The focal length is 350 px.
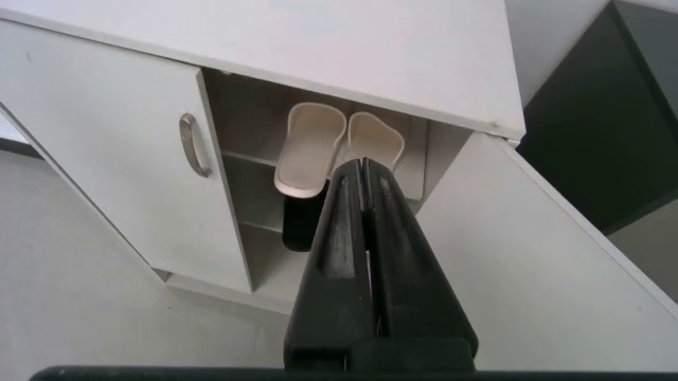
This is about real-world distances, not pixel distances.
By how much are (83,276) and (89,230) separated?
0.151 metres

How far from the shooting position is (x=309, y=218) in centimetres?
72.8

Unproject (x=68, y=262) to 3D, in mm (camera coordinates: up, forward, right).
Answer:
(-220, 1003, -789)

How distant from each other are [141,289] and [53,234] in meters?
0.360

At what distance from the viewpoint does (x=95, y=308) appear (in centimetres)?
93.3

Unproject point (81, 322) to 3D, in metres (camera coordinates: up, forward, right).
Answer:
(-0.358, 0.909, -0.682)

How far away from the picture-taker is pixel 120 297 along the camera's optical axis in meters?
0.952

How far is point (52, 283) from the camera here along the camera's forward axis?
0.970 meters

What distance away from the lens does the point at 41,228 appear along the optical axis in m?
1.057

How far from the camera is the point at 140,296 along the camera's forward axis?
956 millimetres

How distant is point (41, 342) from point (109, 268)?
224 mm

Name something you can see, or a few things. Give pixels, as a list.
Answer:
- white slippers [317, 148]

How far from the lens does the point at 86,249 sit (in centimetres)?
102.8

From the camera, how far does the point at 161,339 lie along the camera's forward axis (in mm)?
892
